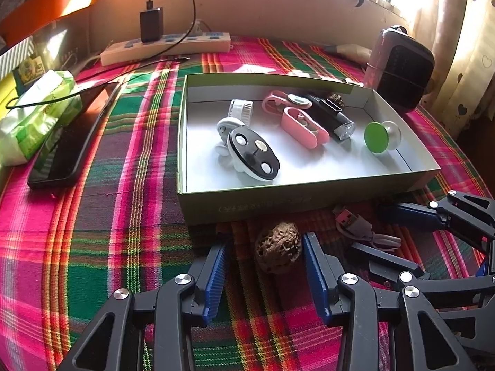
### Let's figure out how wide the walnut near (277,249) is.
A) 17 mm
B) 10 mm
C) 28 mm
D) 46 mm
C

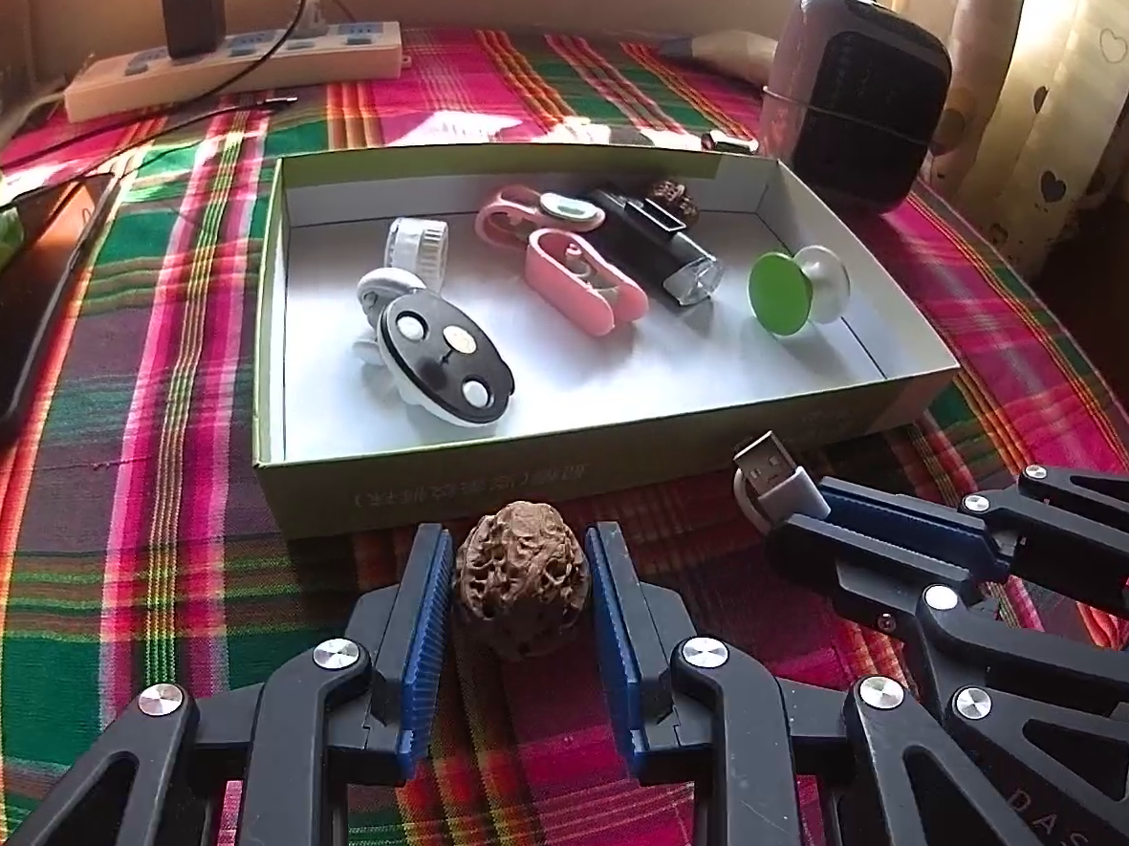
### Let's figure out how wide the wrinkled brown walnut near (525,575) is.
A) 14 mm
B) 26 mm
B

